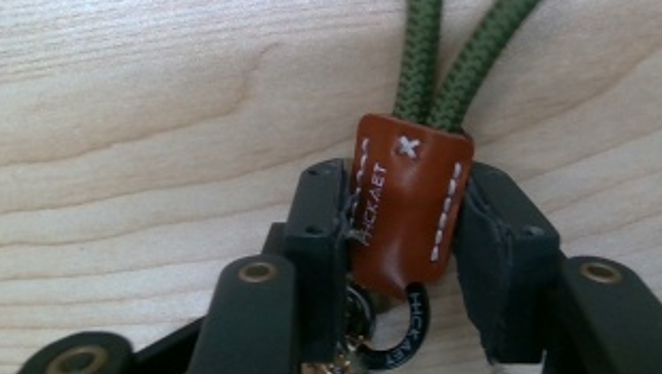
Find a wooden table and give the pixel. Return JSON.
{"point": [127, 78]}

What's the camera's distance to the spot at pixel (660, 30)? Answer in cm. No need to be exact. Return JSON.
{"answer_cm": 9}

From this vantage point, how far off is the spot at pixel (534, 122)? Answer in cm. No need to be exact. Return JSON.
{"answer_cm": 10}

